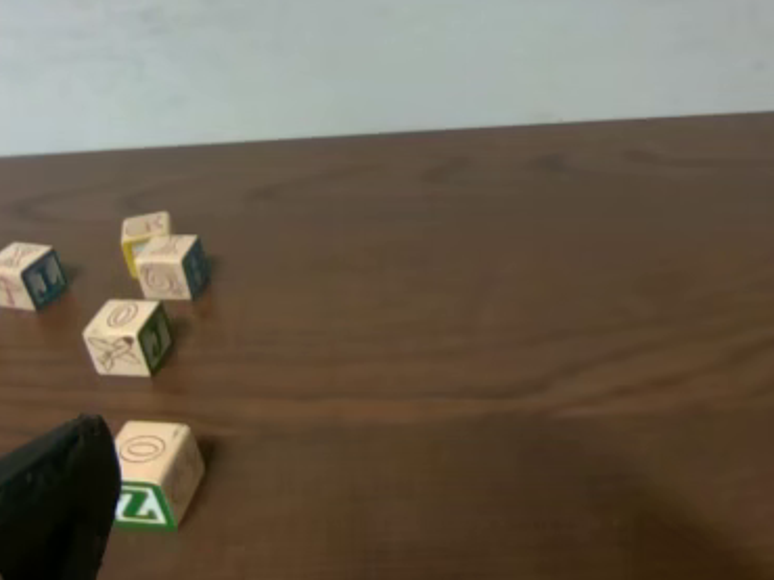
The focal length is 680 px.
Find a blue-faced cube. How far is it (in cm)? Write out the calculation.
Location: (24, 279)
Edge pixels: (9, 246), (39, 305)
Size in pixels = √((39 - 9)² + (305 - 246)²) = 66 px
Actual size ≈ 4.2 cm
Distance = focal length × actual size / size in pixels = 680 × 4.2 / 66 = 43.3 cm
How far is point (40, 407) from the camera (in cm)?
34.2
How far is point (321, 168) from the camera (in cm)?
56.4
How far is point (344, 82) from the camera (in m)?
0.585
